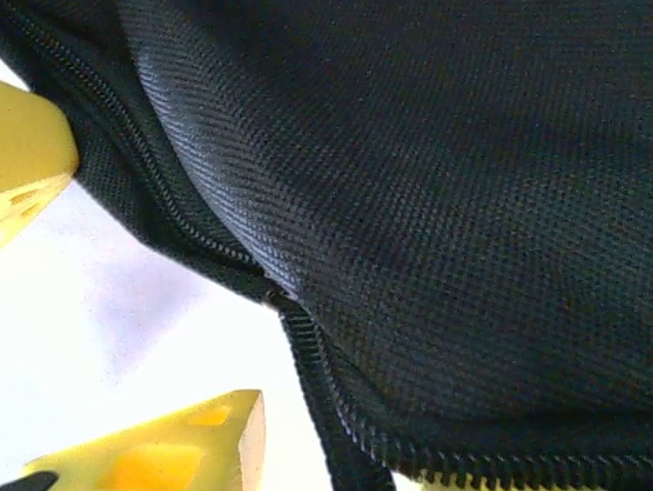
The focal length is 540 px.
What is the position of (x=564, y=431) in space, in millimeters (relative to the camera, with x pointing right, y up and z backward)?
(29, -22, -67)

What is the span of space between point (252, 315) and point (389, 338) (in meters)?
0.15

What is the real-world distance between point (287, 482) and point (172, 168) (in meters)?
0.16

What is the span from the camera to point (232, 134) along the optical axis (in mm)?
92

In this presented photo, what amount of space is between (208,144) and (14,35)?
6.5cm

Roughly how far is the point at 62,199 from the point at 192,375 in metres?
0.12

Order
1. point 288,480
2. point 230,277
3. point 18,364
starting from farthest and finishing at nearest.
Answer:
point 18,364 → point 288,480 → point 230,277

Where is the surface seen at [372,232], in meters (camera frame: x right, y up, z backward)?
(0.007, 0.002, -0.081)

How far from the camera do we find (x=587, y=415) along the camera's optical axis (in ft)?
0.22

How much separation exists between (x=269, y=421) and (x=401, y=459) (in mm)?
167

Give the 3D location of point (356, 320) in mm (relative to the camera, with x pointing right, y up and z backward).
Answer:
(4, -10, -76)

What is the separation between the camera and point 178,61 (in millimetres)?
100

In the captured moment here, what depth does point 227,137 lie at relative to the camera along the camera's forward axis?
9.2 cm

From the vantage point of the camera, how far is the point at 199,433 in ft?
0.25

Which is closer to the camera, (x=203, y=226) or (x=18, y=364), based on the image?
(x=203, y=226)

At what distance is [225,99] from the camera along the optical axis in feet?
0.31

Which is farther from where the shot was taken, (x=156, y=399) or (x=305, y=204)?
(x=156, y=399)

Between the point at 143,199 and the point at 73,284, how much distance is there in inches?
7.50

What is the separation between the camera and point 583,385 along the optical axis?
2.67 inches

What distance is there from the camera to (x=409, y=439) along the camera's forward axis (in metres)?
0.07

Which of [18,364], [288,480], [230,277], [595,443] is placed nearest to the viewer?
[595,443]

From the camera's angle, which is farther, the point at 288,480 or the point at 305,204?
the point at 288,480

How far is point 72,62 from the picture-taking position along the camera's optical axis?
11.6 centimetres
